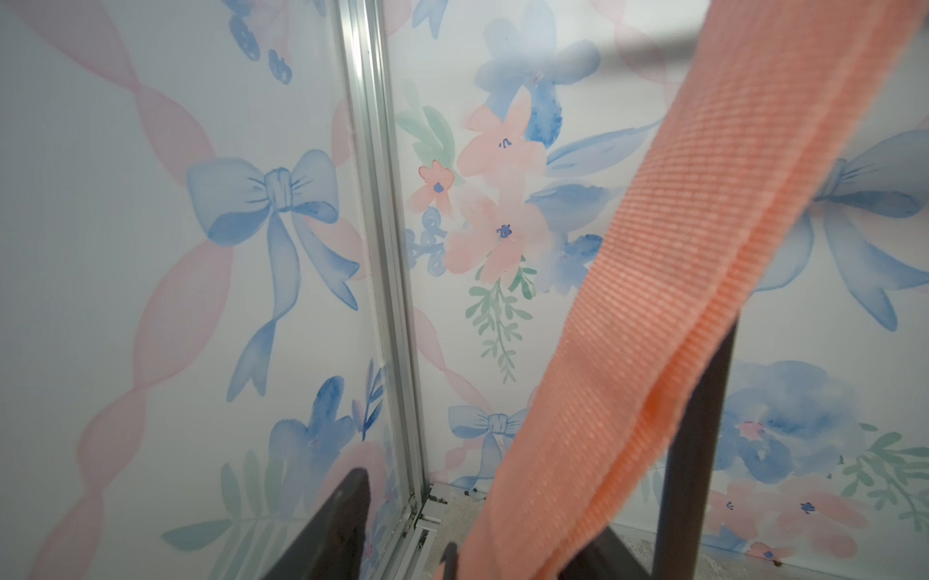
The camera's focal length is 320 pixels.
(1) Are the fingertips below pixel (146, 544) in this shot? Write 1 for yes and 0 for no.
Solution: 0
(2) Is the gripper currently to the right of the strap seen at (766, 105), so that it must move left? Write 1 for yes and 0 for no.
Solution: 0
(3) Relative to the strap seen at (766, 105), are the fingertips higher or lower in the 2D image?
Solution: lower
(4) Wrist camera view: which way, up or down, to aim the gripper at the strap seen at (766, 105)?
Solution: up
